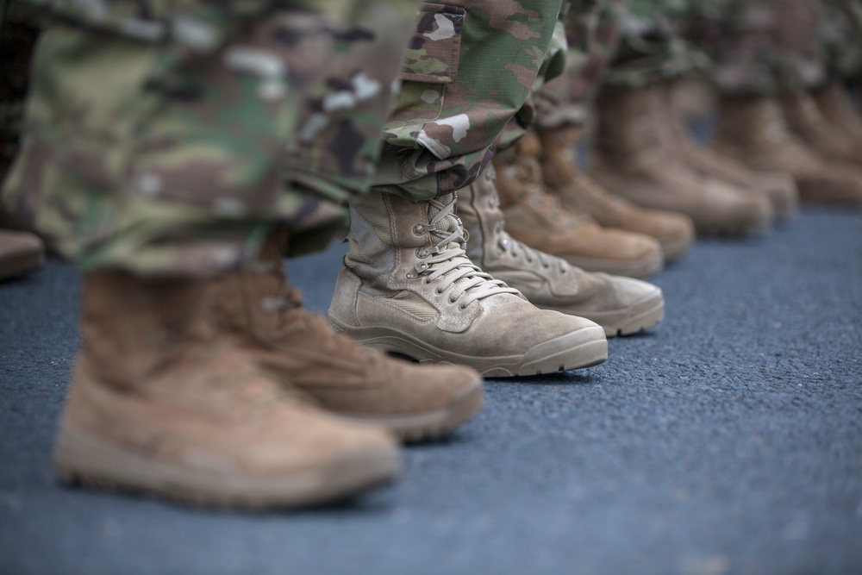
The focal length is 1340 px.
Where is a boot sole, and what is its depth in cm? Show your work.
Position in the image: (216, 485)
Edge pixels: (56, 467), (390, 480)
Size in the image = √((390 − 56)² + (480 − 467)²) = 334 px
Physical size ≈ 27.6 cm
Depth = focal length × physical size ÷ size in the image = 1340 × 27.6 ÷ 334 = 110.7 cm
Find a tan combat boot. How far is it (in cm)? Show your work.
Position in the image: (199, 409)
Edge pixels: (80, 354), (390, 478)
Size in the image = √((390 − 80)² + (478 − 354)²) = 334 px
Physical size ≈ 28.4 cm
Depth = focal length × physical size ÷ size in the image = 1340 × 28.4 ÷ 334 = 113.9 cm
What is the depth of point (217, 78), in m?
1.100
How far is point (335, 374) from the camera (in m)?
1.232
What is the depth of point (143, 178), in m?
1.085
